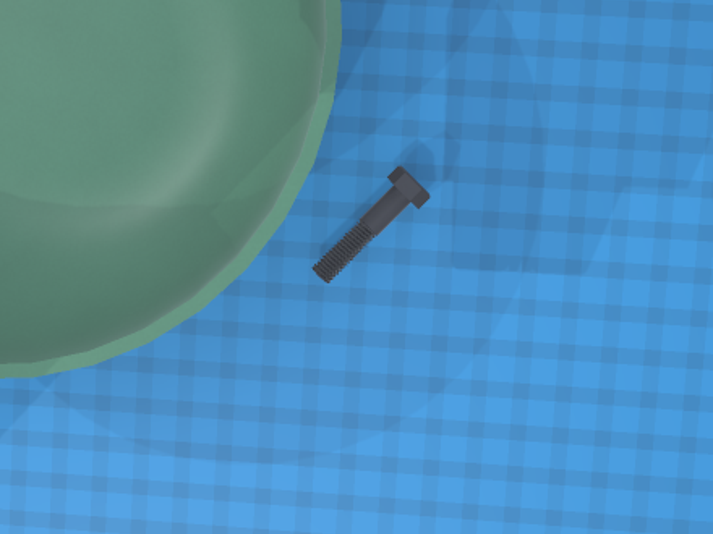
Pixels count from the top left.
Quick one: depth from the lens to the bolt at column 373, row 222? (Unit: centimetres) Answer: 20.0
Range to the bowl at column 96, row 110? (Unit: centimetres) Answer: 20.9
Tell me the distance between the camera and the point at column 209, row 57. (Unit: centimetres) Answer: 20.5
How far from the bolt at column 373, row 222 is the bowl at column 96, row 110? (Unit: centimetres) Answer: 7.3
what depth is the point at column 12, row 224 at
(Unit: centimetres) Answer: 21.1
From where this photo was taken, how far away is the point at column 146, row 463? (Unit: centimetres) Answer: 21.7
